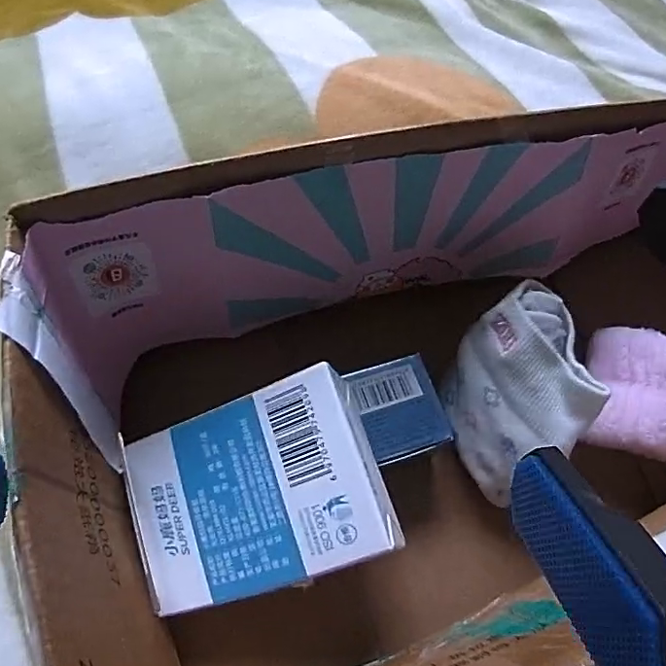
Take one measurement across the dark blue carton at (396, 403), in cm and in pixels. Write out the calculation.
Real size ≈ 3.7 cm
Opposite edges: (380, 364), (417, 454)
Size in the image = √((417 − 380)² + (454 − 364)²) = 97 px
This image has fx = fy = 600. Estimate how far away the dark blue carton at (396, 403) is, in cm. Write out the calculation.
Distance from the camera = focal length × real size / size in the image = 600 × 3.7 / 97 = 22.9 cm
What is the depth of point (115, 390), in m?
0.237
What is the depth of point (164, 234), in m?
0.201
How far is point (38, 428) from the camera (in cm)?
15.7
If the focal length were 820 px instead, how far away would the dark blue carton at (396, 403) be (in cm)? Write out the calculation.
Distance from the camera = focal length × real size / size in the image = 820 × 3.7 / 97 = 31.3 cm
